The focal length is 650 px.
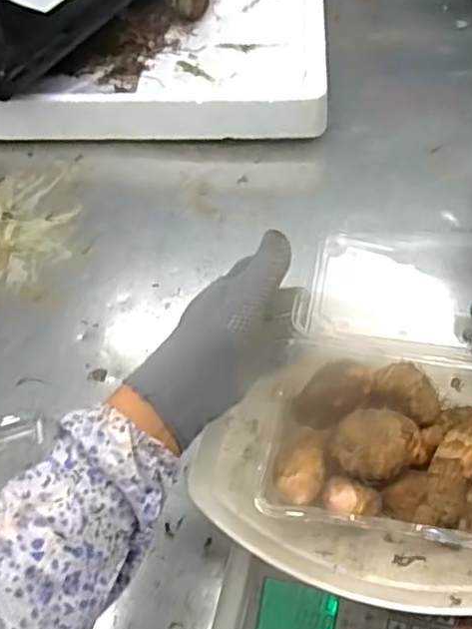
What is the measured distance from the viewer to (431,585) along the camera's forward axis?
42.2 centimetres

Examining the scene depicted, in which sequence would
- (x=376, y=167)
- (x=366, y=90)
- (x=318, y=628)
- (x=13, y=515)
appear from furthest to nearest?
(x=366, y=90) → (x=376, y=167) → (x=318, y=628) → (x=13, y=515)

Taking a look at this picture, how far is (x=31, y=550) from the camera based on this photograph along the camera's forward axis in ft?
1.10

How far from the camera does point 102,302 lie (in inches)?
27.62

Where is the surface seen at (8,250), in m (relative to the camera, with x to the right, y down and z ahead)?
(-0.251, -0.071, 0.755)

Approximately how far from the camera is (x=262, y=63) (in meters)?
0.86

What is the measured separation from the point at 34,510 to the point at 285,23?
786 millimetres

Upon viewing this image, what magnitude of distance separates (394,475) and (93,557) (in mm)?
191

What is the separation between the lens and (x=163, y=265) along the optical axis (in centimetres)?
72.8

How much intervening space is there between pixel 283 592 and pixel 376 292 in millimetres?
244

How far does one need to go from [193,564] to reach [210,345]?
260mm

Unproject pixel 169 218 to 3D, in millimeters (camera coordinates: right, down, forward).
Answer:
(-75, -111, 765)

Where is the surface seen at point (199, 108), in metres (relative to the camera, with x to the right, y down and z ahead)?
(-0.041, -0.241, 0.779)

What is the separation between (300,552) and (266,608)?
75 mm

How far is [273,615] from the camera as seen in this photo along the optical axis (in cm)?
48.6

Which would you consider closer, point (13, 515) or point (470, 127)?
point (13, 515)

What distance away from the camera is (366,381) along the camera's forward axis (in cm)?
44.2

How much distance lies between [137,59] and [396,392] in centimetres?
65.0

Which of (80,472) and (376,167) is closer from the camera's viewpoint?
(80,472)

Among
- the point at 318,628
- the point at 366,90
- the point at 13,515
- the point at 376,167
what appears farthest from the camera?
the point at 366,90

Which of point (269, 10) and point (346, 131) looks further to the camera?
point (269, 10)

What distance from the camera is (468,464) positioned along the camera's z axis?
15.81 inches

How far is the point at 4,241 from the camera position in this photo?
30.04 inches
